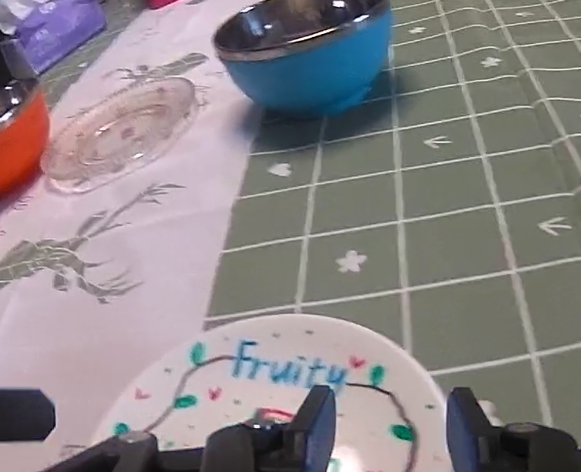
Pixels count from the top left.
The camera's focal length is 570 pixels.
Input: Work out how far the spot at pixel x=89, y=316 is from the camera's viewpoint. A rough figure will do.
Output: 31cm
Input: the depth at the spot at pixel x=203, y=147? A rough figure will do.
Output: 42cm
Input: what is distance of the spot at pixel x=267, y=294 to the camera
A rough figure will do.
Output: 28cm
